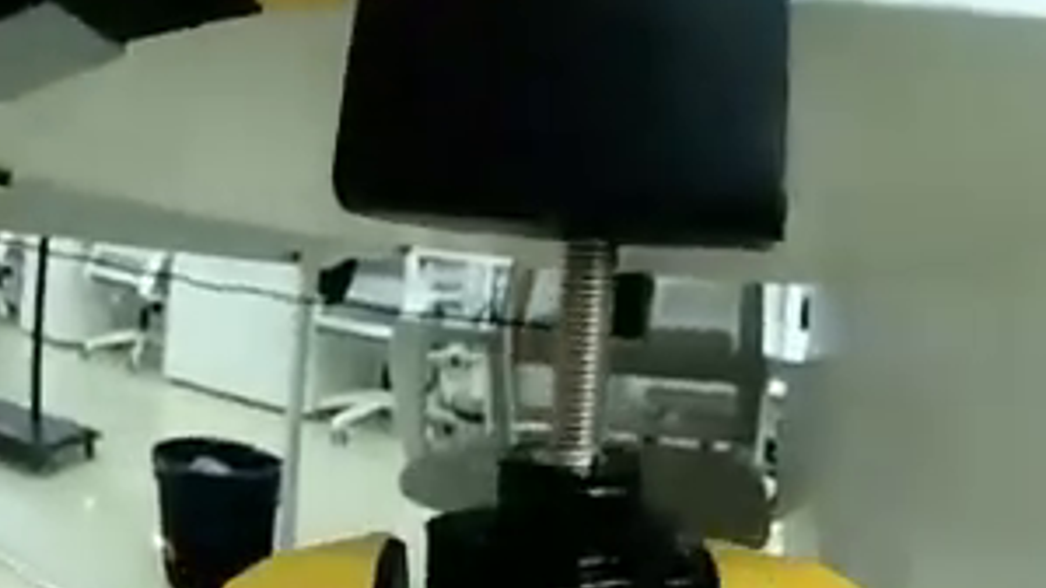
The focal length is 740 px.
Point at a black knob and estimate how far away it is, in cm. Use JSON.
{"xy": [582, 568], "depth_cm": 8.8}
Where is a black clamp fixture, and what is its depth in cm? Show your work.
Pixel: (568, 50)
Edge pixels: (393, 218), (785, 218)
Size in the image = 785 - 393 = 392 px
True size ~ 4.1 cm
Depth = focal length * true size / size in the image = 740 * 4.1 / 392 = 7.7 cm
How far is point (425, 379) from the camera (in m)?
1.038
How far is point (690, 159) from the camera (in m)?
0.071
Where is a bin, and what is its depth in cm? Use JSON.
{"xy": [215, 502], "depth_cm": 112.7}
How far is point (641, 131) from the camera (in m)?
0.072
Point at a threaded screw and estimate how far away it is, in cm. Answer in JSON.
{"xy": [589, 355], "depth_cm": 9.6}
